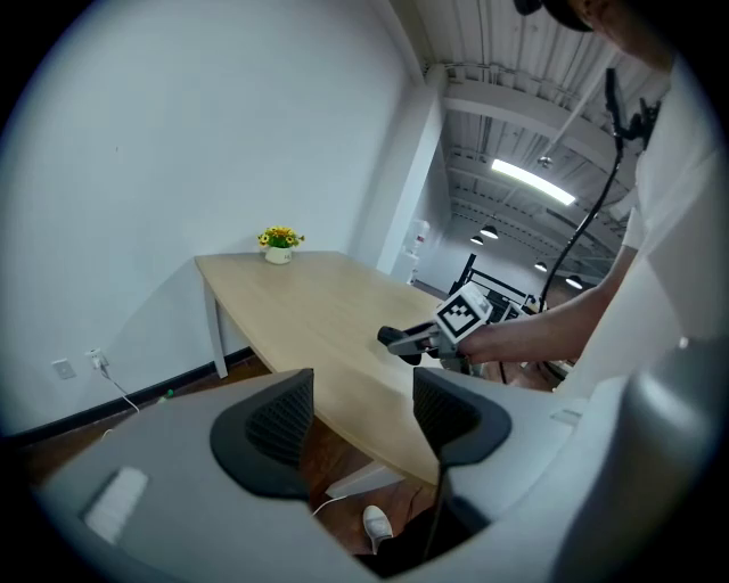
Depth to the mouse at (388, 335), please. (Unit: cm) 35.8 centimeters
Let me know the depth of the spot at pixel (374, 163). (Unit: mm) 1250 millimeters
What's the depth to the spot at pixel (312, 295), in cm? 60.4 centimeters
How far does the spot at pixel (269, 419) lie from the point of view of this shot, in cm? 5.3 centimeters
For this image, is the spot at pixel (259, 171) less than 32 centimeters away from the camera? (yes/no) no
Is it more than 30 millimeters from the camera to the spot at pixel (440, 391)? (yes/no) yes
